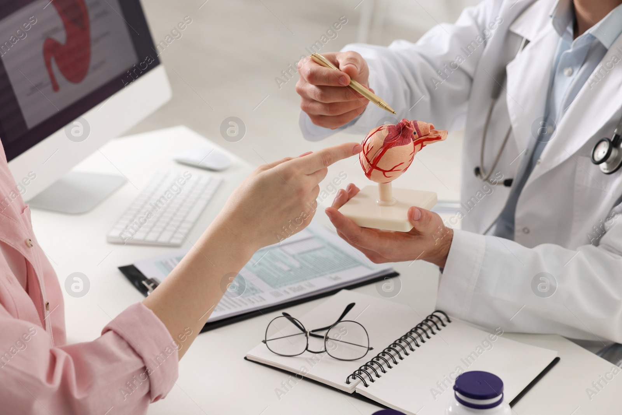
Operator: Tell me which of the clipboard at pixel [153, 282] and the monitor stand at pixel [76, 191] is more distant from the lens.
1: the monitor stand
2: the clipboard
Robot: 1: the monitor stand
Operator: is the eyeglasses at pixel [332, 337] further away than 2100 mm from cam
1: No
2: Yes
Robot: 1: No
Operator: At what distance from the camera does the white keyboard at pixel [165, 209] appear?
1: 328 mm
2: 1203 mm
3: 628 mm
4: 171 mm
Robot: 2: 1203 mm
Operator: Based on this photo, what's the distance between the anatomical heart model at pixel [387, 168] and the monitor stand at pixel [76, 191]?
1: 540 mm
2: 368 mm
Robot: 1: 540 mm
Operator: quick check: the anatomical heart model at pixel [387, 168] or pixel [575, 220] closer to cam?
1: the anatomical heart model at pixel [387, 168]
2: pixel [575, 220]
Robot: 1: the anatomical heart model at pixel [387, 168]
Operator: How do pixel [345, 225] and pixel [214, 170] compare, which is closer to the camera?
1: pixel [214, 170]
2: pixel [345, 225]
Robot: 2: pixel [345, 225]
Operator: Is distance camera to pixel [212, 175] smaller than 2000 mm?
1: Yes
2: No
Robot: 1: Yes
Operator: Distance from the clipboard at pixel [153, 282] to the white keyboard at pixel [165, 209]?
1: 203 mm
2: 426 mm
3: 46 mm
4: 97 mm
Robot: 1: 203 mm
